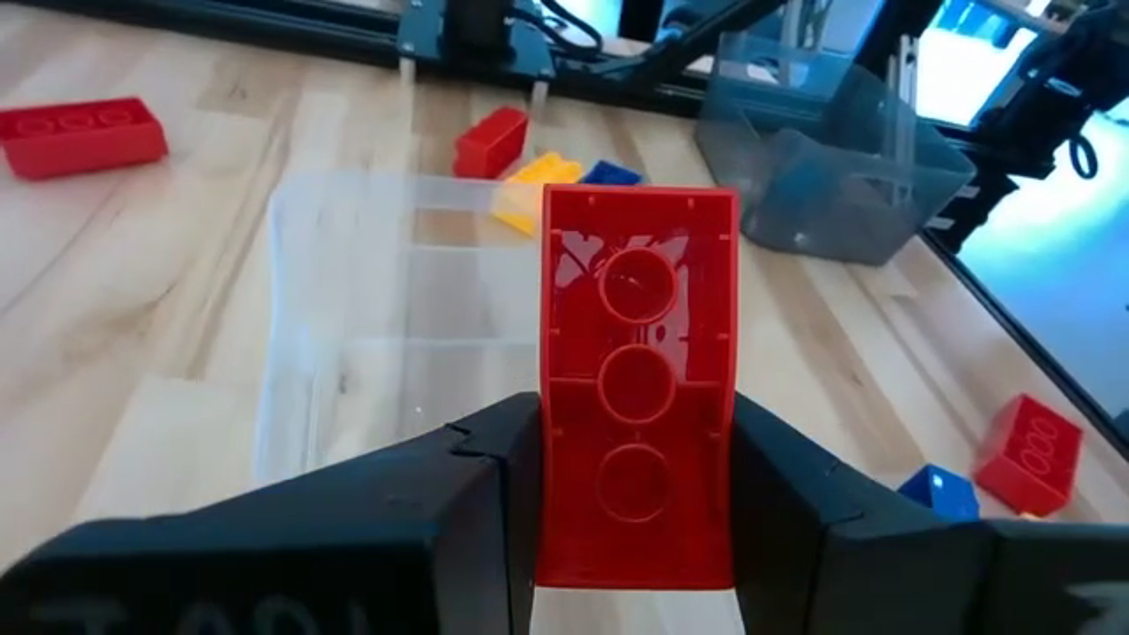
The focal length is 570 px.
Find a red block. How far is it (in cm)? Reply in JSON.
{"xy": [641, 240], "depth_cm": 9.4}
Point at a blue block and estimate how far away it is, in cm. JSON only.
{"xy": [939, 487], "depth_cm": 23.4}
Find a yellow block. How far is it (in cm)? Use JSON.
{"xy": [547, 170], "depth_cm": 36.1}
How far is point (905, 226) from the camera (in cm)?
39.2
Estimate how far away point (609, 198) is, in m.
0.093
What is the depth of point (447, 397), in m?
0.246
